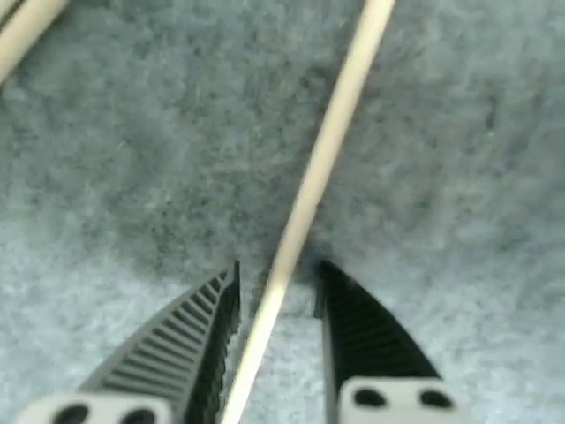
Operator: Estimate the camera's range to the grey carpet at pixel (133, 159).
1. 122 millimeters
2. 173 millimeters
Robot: 1
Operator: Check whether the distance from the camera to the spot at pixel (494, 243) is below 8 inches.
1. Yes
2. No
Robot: 1
